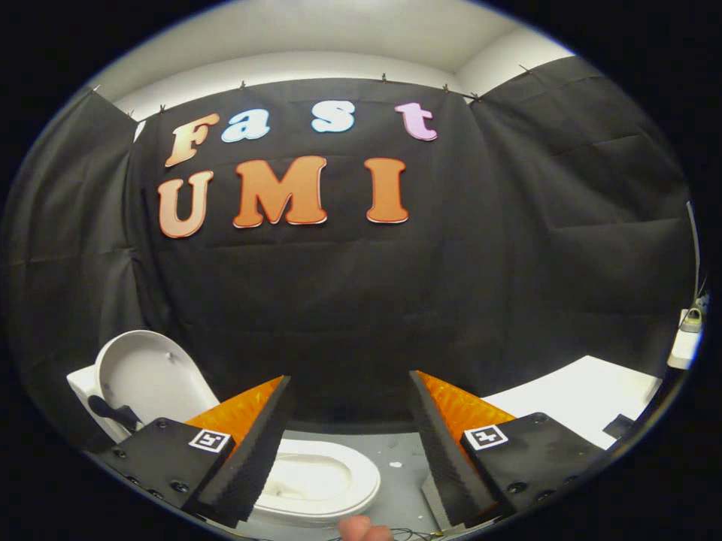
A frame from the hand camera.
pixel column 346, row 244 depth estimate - 103.5 cm.
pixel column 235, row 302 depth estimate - 101.8 cm.
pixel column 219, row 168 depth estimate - 92.7 cm.
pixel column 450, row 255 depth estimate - 107.1 cm.
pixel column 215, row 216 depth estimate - 95.5 cm.
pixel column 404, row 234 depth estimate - 105.3 cm.
